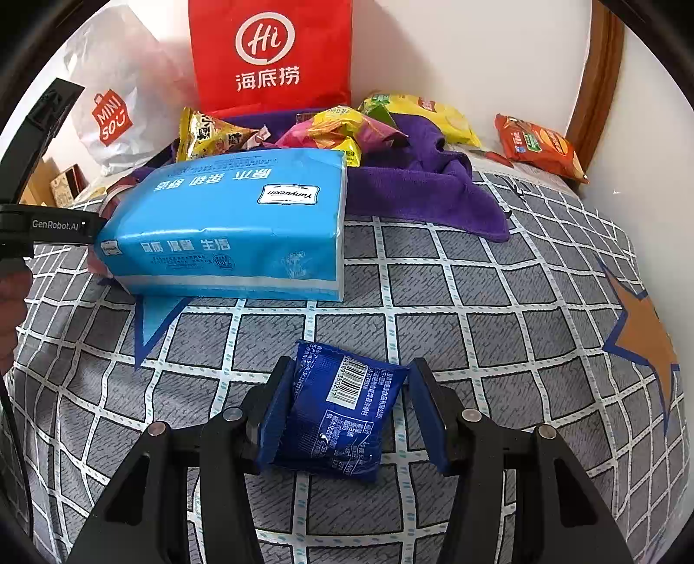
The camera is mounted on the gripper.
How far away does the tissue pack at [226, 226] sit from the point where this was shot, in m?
0.104 metres
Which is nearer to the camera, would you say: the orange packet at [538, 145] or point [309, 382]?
Point [309, 382]
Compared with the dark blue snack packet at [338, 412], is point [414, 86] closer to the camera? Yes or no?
No
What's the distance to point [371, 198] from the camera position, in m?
0.187 metres
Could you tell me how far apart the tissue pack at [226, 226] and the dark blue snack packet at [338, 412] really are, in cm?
9.2 centimetres
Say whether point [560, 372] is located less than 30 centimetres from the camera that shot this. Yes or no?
Yes
